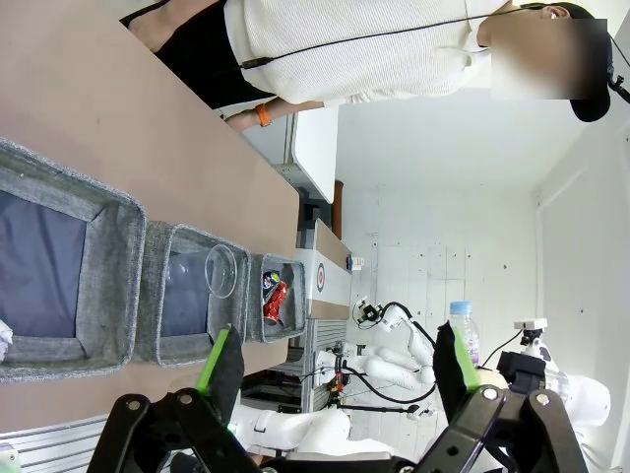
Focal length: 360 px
> distance from camera to the spot at pixel (393,433), in metres? Number only.
3.17
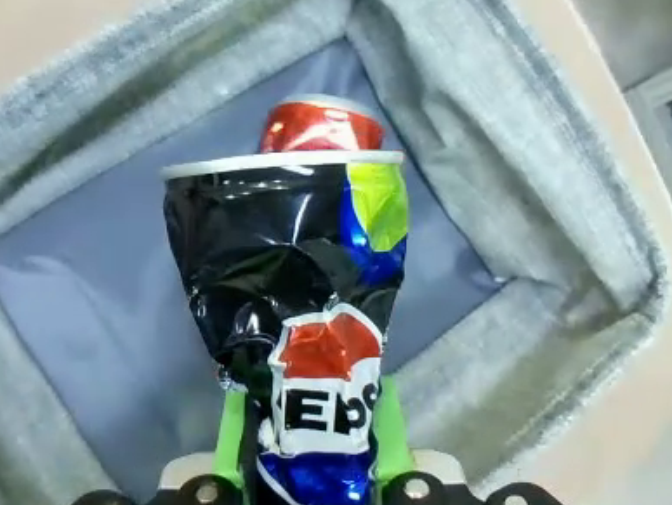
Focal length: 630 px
> distance from camera to the spot at pixel (535,141), in metres? Number only.
0.26
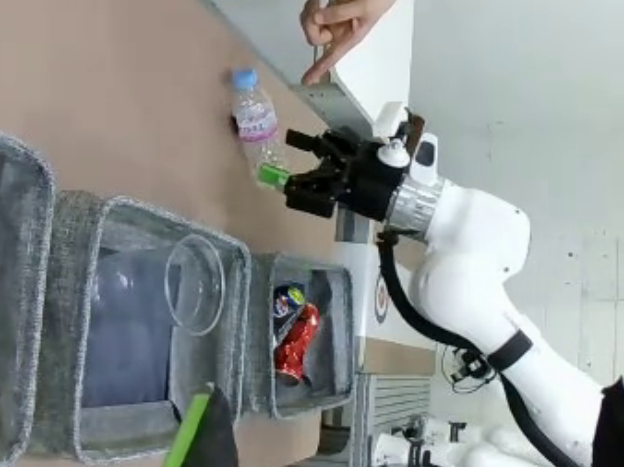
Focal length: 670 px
> distance from camera to the spot at pixel (427,445), in metres? Number only.
2.09
